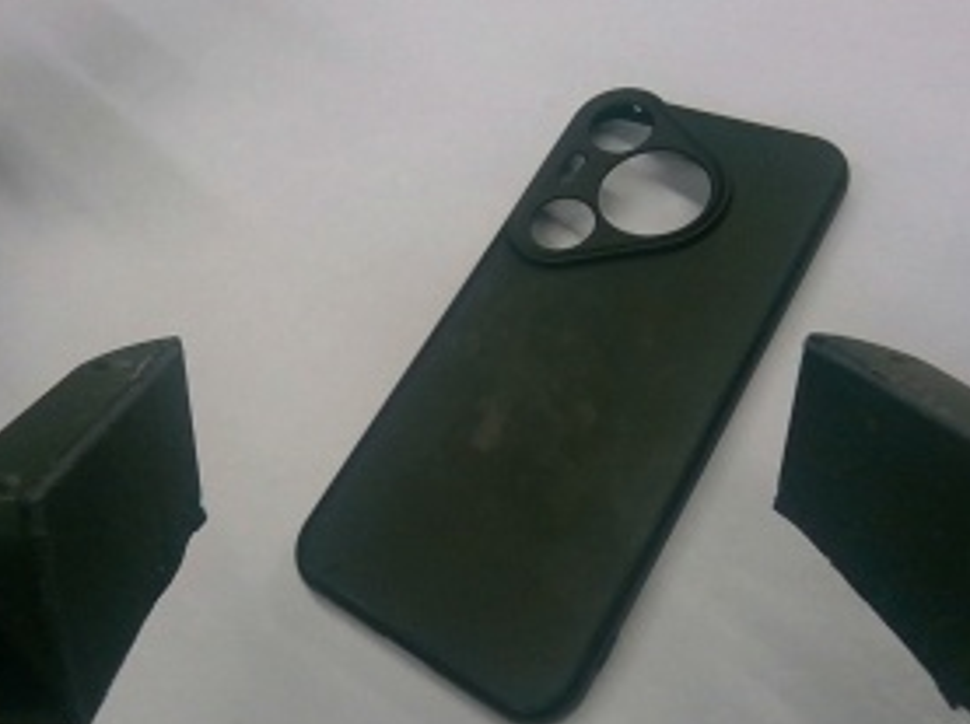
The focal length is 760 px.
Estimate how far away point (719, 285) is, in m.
0.182
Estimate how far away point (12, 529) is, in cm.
6.7
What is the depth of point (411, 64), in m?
0.265
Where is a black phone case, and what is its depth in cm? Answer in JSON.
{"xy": [583, 403], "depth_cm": 17.8}
